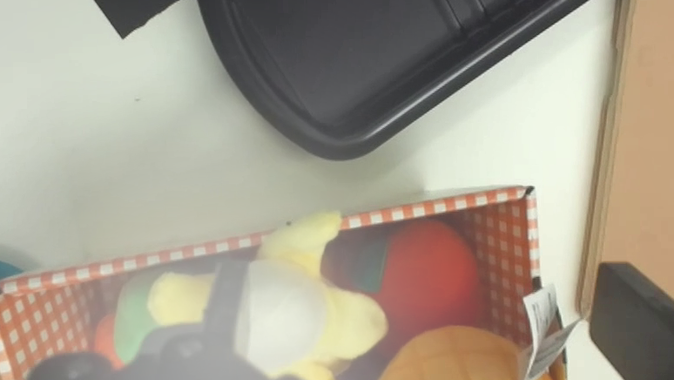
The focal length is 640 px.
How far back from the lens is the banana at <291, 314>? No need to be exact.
Close to 26cm.
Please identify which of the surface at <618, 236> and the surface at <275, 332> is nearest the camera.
The surface at <275, 332>, I think.
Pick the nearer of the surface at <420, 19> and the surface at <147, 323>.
the surface at <147, 323>
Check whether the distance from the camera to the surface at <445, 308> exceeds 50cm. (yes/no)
No.
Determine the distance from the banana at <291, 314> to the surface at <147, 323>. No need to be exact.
Close to 8cm.
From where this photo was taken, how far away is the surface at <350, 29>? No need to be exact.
About 38cm from the camera.
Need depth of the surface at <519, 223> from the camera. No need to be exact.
Roughly 33cm from the viewpoint.
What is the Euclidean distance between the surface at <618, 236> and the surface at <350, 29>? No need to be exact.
That's roughly 22cm.
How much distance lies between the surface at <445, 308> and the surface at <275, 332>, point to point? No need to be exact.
Straight line: 11cm.
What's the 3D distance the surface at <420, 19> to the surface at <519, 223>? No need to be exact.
It comes to 14cm.
